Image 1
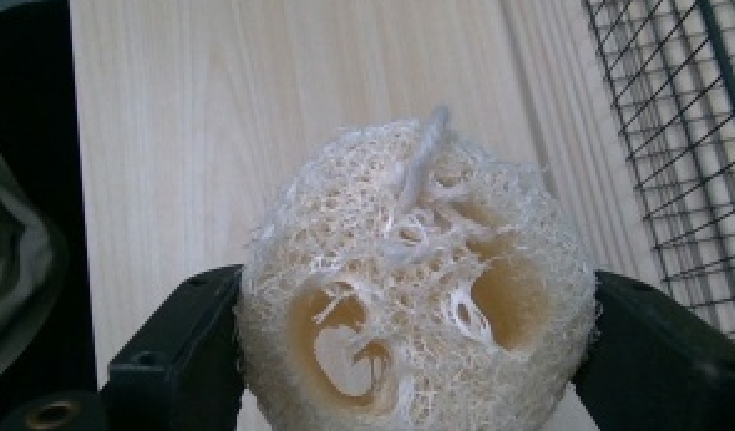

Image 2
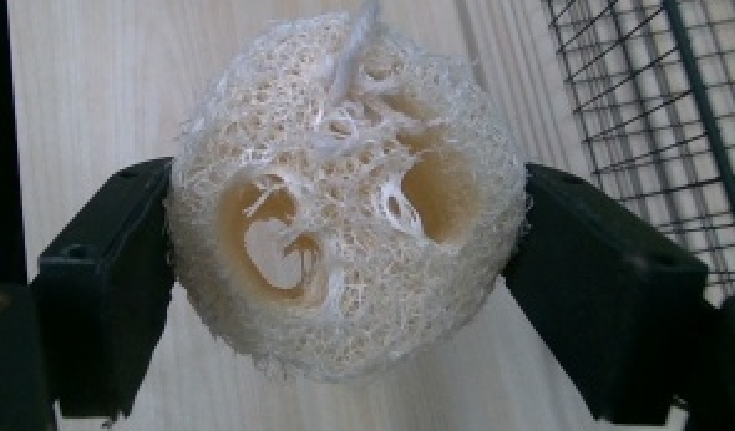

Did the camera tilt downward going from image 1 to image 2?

yes

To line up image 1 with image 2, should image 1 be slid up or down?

up

